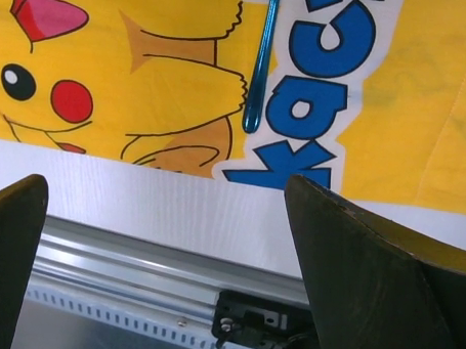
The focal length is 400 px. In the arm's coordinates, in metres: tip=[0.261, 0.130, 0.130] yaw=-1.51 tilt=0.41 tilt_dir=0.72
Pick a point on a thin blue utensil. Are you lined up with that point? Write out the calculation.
Thin blue utensil: at (260, 74)
Spot straight below the gripper: (214, 64)
Offset right in the image: about 0.028 m
Offset up in the image: about -0.003 m
Image right, in the arm's axes = (cos(yaw), sin(yaw)) = (cos(-1.51), sin(-1.51)) = (0.061, -0.998)
Image up, in the arm's axes = (-sin(yaw), cos(yaw)) = (0.998, 0.061)
Move = offset right * image right + offset up * image up = 0.028 * (0.061, -0.998) + (-0.003) * (0.998, 0.061) = (-0.001, -0.028) m
Target = tip + move = (0.261, 0.130) + (-0.001, -0.028) = (0.260, 0.102) m
Length of the move = sqrt((-0.001)^2 + (-0.028)^2) = 0.028 m
Lined up (within 0.02 m)? 0.028 >= 0.02, so no
